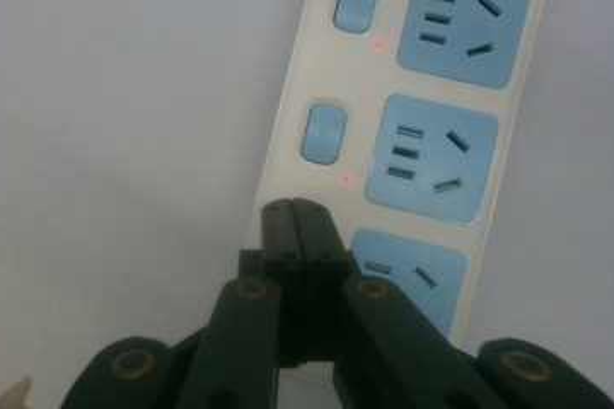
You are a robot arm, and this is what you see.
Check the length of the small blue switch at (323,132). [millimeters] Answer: 18 millimeters.
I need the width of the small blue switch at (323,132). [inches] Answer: 0.4 inches.
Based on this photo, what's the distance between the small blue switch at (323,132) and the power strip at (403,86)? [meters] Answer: 0.028 meters.
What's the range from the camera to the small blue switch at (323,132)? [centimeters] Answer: 11.3 centimeters.
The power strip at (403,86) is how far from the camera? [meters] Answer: 0.112 meters.
